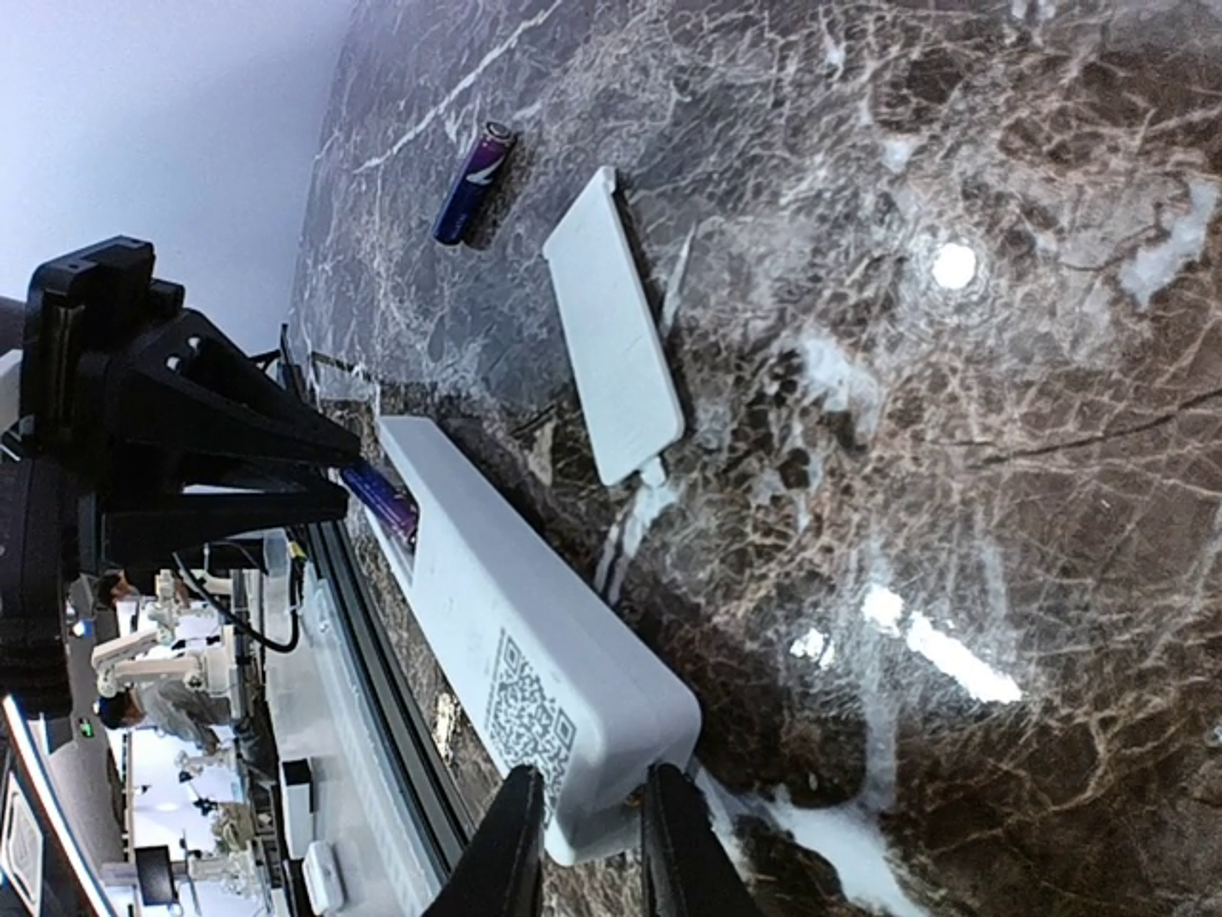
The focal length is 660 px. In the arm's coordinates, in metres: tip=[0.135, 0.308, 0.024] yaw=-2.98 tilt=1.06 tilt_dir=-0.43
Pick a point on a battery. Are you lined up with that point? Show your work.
Battery: pixel (493, 144)
Going straight down, the gripper lands at: (686, 764)
Gap right in the image: about -0.067 m
Gap up in the image: about 0.144 m
Image right, in the arm's axes = (cos(yaw), sin(yaw)) = (cos(-2.98), sin(-2.98)) = (-0.987, -0.161)
Image up, in the arm's axes = (-sin(yaw), cos(yaw)) = (0.161, -0.987)
Move = gap right * image right + gap up * image up = -0.067 * (-0.987, -0.161) + 0.144 * (0.161, -0.987) = (0.089, -0.131) m
Target = tip + move = (0.135, 0.308) + (0.089, -0.131) = (0.224, 0.177) m
Distance to move = sqrt(0.089^2 + (-0.131)^2) = 0.158 m
Lined up (within 0.02 m)? 0.158 >= 0.02, so no
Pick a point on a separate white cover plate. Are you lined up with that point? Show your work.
Separate white cover plate: pixel (625, 386)
Going straight down, the gripper lands at: (686, 764)
Gap right in the image: about -0.013 m
Gap up in the image: about 0.066 m
Image right, in the arm's axes = (cos(yaw), sin(yaw)) = (cos(-2.98), sin(-2.98)) = (-0.987, -0.161)
Image up, in the arm's axes = (-sin(yaw), cos(yaw)) = (0.161, -0.987)
Move = gap right * image right + gap up * image up = -0.013 * (-0.987, -0.161) + 0.066 * (0.161, -0.987) = (0.023, -0.063) m
Target = tip + move = (0.135, 0.308) + (0.023, -0.063) = (0.158, 0.245) m
Distance to move = sqrt(0.023^2 + (-0.063)^2) = 0.067 m
Lined up (within 0.02 m)? 0.067 >= 0.02, so no
